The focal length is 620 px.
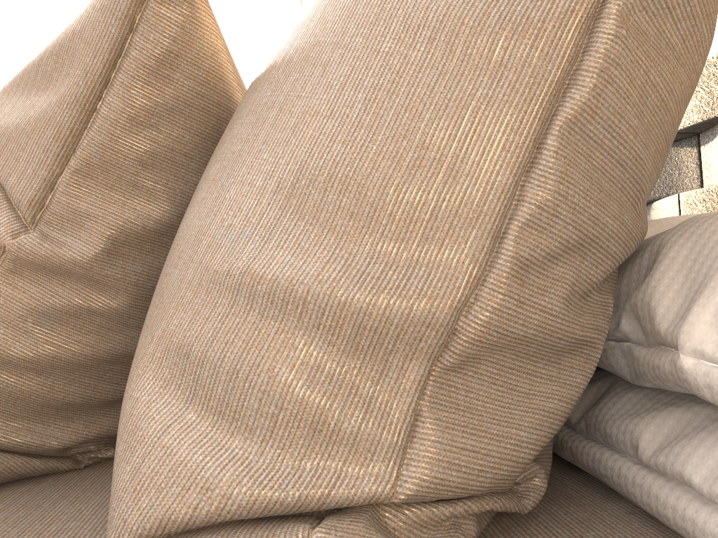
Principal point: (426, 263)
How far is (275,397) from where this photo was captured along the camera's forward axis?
0.94 ft

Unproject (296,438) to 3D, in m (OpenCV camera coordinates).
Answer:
(-0.06, 0.08, 0.29)

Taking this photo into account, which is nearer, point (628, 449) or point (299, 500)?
point (299, 500)

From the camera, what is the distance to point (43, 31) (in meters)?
2.93

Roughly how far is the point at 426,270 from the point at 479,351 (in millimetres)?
48

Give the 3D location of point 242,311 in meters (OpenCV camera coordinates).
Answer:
(-0.09, 0.02, 0.30)

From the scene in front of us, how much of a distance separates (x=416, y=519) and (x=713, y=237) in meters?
0.22

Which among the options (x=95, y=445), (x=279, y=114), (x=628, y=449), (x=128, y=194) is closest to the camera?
(x=279, y=114)

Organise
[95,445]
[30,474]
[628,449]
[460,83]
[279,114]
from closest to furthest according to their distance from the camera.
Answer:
[460,83], [279,114], [628,449], [30,474], [95,445]

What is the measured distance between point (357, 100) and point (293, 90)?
48 millimetres

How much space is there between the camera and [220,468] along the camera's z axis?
28cm

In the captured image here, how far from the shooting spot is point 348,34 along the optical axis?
0.33m

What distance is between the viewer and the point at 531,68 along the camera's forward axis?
30 centimetres

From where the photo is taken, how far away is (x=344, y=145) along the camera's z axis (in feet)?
1.02

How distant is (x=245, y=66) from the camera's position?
10.7ft

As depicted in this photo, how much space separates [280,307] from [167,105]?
9.4 inches

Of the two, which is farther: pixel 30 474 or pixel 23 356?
pixel 30 474

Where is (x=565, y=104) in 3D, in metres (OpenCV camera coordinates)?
(0.07, -0.08, 0.30)

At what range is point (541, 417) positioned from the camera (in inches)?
12.9

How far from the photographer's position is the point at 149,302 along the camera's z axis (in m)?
0.51

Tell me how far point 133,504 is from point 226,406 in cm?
6

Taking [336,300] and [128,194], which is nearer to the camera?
[336,300]

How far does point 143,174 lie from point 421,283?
11.2 inches
